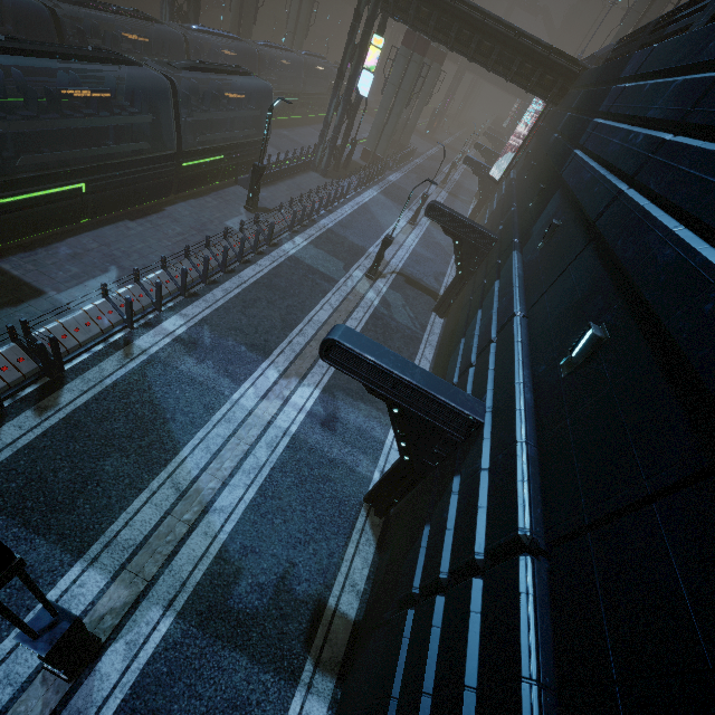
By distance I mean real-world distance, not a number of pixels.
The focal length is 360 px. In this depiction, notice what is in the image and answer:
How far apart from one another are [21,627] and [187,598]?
152 inches

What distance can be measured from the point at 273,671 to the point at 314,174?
1130 inches

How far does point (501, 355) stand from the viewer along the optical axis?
8.21 meters

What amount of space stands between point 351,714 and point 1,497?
319 inches

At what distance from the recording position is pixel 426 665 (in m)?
4.74

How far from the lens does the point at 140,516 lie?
806 cm

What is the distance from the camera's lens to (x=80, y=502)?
784cm

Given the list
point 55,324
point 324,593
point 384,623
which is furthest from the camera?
point 55,324

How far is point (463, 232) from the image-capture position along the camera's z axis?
54.7 ft

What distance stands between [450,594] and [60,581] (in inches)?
288

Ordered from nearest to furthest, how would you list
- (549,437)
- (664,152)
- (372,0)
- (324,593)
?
(549,437), (664,152), (324,593), (372,0)

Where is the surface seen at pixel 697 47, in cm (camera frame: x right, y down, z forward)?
(671, -611, 705)

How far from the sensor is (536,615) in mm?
3682

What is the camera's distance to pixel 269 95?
69.5 feet

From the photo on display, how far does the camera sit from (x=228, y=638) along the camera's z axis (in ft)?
23.7

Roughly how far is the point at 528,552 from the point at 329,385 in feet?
30.3

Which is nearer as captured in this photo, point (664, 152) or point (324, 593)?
point (664, 152)

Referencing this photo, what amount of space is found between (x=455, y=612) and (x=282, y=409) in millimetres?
7926

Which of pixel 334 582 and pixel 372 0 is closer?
pixel 334 582

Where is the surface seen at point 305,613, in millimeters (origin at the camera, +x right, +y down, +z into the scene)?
(-1160, 5723, 7980)

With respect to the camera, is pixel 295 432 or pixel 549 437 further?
pixel 295 432

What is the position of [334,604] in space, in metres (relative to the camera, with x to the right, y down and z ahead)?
(-0.53, 5.75, 8.31)

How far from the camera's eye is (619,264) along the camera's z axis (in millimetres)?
5648
